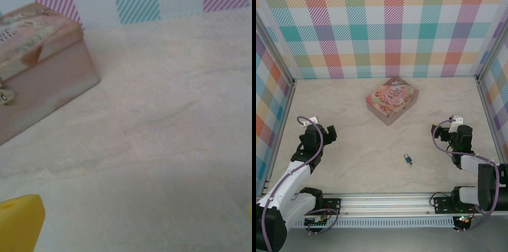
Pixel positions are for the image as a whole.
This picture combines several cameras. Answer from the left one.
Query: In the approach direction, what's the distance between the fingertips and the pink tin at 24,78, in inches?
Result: roughly 6.7 in
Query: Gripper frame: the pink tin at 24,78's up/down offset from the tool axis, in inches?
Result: 0.7 in up
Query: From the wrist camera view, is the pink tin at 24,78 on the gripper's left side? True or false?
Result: true
